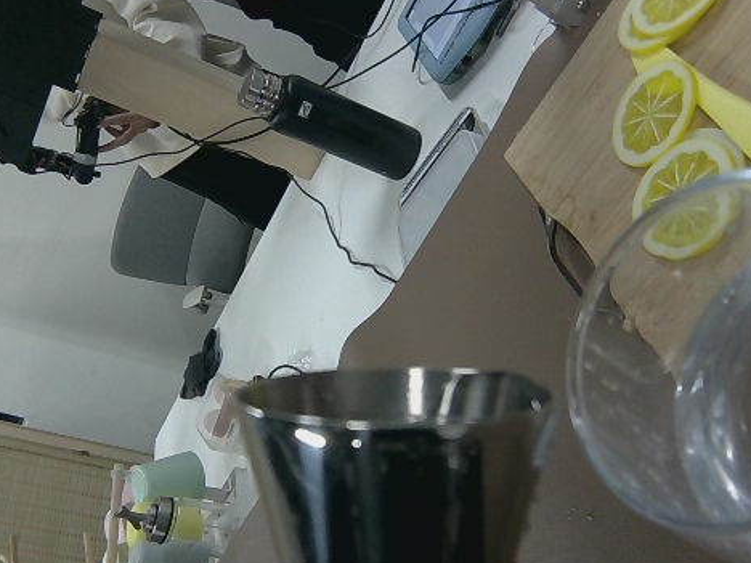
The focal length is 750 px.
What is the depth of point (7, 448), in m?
2.043
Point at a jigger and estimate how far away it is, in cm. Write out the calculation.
Position in the image: (385, 528)
Opposite edges: (265, 502), (528, 502)
Apparent span = 528 − 265 = 263 px
Physical span ≈ 7.9 cm
Distance from the camera = focal length × physical span / apparent span = 750 × 7.9 / 263 = 22.5 cm
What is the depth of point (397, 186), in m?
0.950
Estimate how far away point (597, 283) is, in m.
0.153
